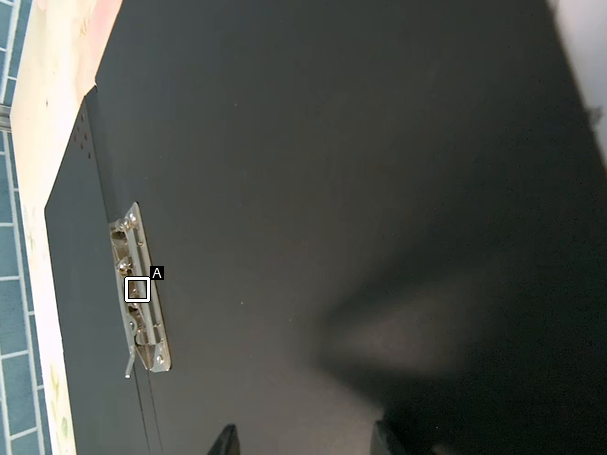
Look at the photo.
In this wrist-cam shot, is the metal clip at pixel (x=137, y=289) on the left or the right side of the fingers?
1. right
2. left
2. left
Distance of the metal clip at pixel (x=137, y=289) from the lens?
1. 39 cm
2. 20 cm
2. 20 cm
